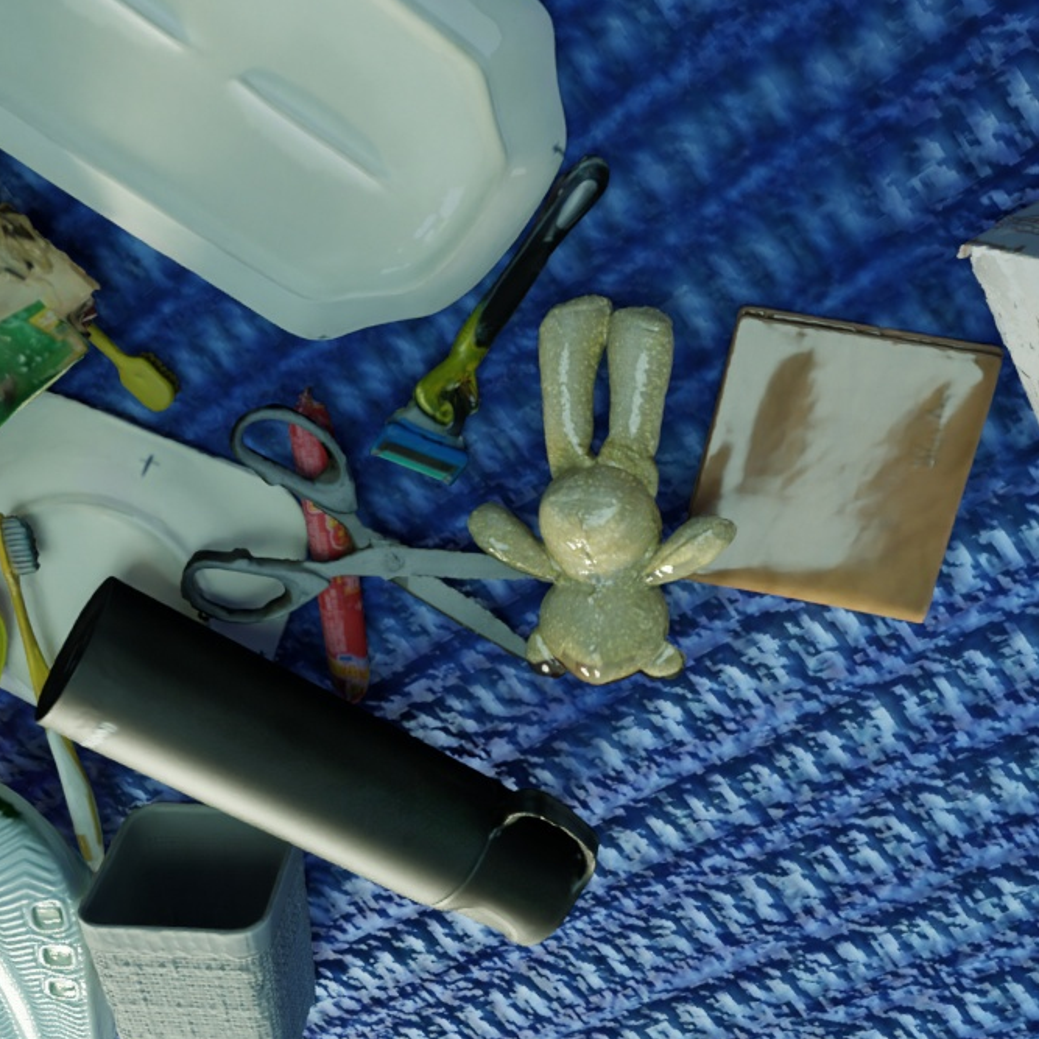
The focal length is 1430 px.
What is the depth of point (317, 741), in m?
0.57
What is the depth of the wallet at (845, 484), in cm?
56.1
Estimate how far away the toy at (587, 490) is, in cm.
56.6
